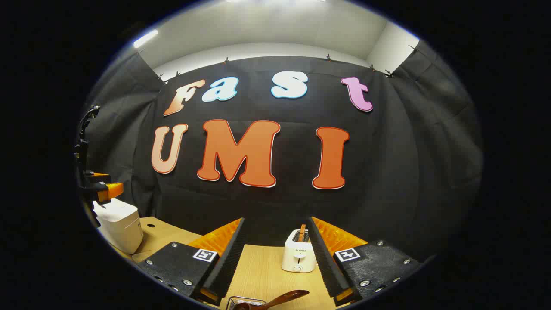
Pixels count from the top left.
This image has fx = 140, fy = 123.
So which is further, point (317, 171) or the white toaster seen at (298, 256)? Point (317, 171).
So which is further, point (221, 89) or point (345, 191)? Point (221, 89).
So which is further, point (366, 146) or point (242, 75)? Point (242, 75).
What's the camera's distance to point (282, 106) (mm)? 611 mm.
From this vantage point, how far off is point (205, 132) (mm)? 599 mm.
